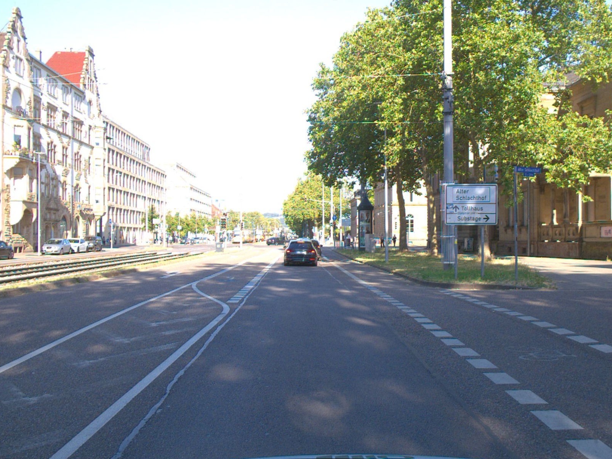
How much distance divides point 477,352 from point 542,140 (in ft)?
68.6

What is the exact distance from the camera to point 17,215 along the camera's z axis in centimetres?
5701

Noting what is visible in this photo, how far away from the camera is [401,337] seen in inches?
347

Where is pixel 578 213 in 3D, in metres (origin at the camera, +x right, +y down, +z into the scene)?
(13.95, -0.79, 31.04)

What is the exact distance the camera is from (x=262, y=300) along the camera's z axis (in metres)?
14.1

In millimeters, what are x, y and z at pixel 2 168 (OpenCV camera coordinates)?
(-26770, -5127, 55657)

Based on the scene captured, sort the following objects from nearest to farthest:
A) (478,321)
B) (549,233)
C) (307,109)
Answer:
(478,321), (549,233), (307,109)

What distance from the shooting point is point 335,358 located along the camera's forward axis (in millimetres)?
7286

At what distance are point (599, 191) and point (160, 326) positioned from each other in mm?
29016

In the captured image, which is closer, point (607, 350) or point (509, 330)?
point (607, 350)

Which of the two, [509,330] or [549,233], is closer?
[509,330]

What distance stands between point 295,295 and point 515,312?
610 centimetres

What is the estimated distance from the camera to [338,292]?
1666 centimetres

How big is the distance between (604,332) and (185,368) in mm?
5991

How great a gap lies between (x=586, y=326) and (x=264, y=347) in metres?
5.05

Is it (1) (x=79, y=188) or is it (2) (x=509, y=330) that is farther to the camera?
(1) (x=79, y=188)

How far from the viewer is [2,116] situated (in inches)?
2194

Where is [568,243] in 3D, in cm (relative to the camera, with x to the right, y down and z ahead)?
(1384, 73, 3198)

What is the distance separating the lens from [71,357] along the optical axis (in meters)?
7.50

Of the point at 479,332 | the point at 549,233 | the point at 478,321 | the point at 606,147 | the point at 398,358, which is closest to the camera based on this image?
the point at 398,358

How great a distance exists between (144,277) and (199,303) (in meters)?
9.55

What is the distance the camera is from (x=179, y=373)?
6635mm

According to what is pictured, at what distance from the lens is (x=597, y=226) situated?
29.5 metres
